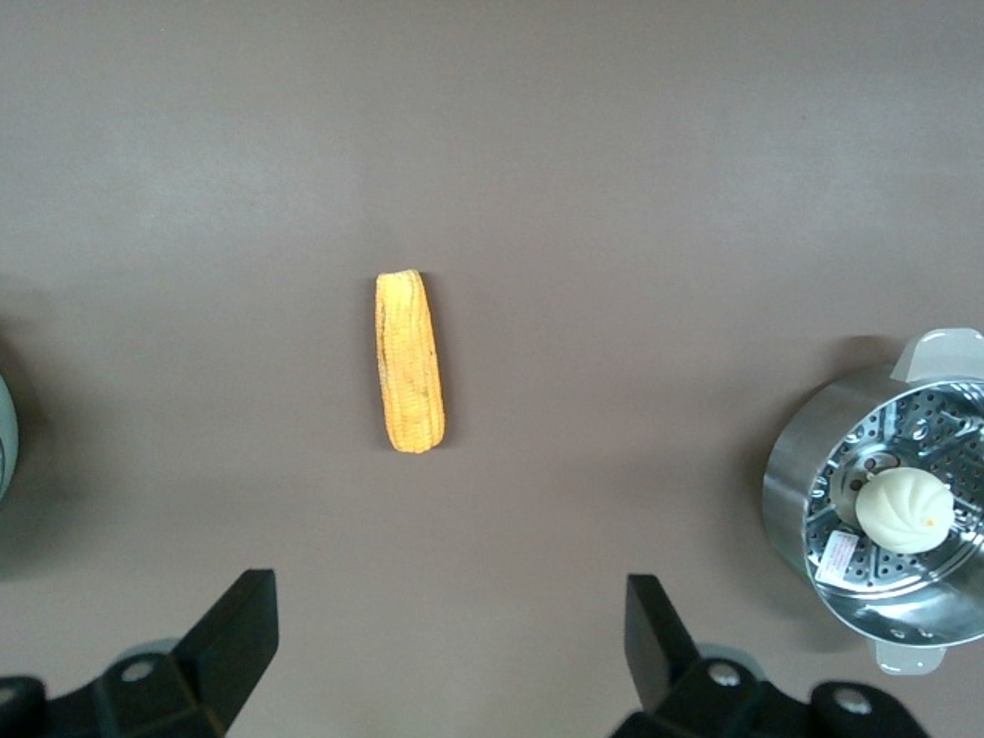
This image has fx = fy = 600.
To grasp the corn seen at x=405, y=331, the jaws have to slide left.
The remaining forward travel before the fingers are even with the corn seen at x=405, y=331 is 33 cm.
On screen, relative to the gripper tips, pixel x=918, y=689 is lower.
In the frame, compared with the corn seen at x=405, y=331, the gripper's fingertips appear lower.
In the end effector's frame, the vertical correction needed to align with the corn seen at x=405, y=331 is 5 cm up.
